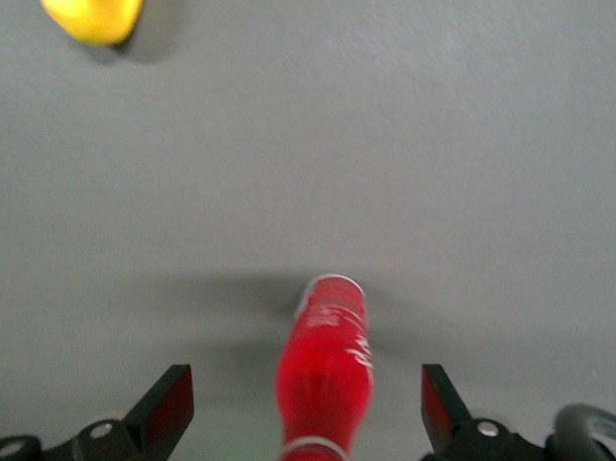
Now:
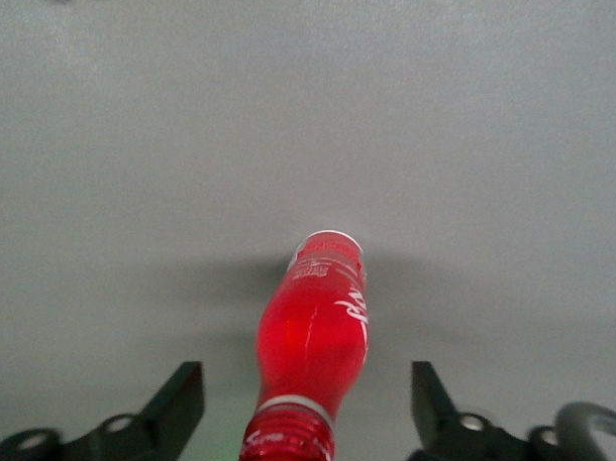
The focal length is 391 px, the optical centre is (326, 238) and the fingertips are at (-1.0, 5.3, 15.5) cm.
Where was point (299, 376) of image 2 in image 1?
[318, 419]
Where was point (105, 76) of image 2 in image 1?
[137, 127]
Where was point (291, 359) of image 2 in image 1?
[310, 403]
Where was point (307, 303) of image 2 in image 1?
[322, 351]
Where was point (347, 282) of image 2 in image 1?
[355, 330]
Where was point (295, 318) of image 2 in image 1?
[312, 365]
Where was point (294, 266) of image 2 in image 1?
[305, 310]
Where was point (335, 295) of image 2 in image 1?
[345, 343]
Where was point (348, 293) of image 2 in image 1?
[356, 340]
